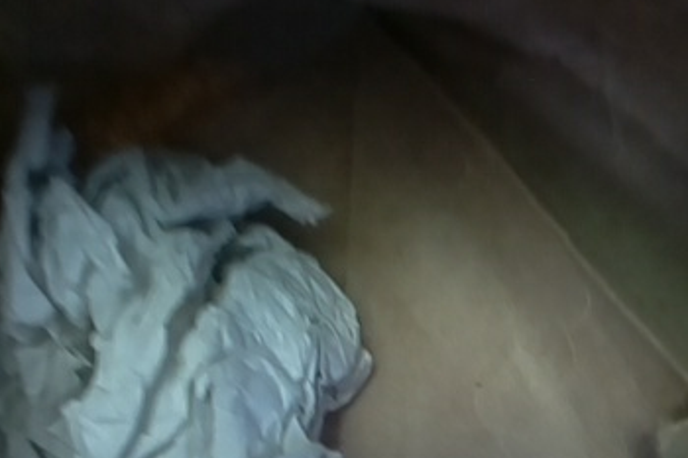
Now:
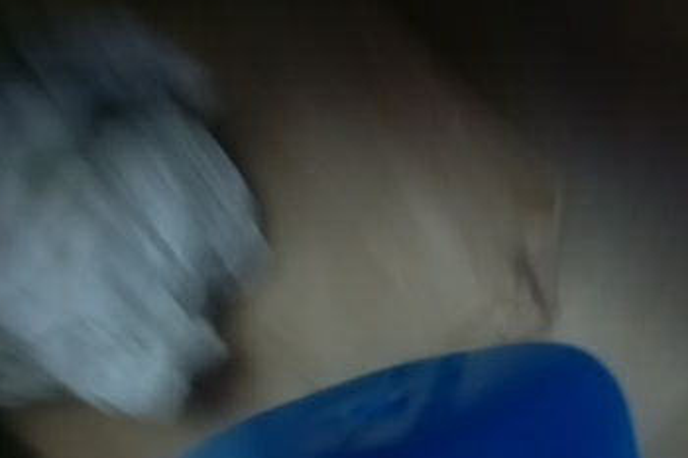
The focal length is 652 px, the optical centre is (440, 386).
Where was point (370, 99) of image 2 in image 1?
[496, 256]
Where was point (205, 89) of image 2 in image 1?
[325, 226]
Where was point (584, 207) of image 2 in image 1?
out of view
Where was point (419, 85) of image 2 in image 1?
[549, 248]
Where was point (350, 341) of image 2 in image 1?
out of view
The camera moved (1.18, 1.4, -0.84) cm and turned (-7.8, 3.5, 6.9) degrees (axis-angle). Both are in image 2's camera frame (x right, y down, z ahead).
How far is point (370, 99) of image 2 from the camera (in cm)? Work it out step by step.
Match in image 1: (496, 256)
Lens distortion: small
Without the rotation = (496, 256) rotated by (7.8, -3.5, -6.9) degrees = (435, 158)
Disparity in x = 435 − 370 = 65 px
Pixels from centre = 435 − 440 = -5 px
Depth = (focal length × move right − pixels from centre × move ahead) ÷ disparity = (652 × 1.18 − (-5) × (-0.84)) ÷ 65 = (769.36 − 4.2) ÷ 65 = 765.16 ÷ 65 = 11.8 cm
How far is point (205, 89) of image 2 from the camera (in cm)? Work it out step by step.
Match in image 1: (325, 226)
Lens distortion: too large to triangulate
Estimated depth ≈ 11.4 cm
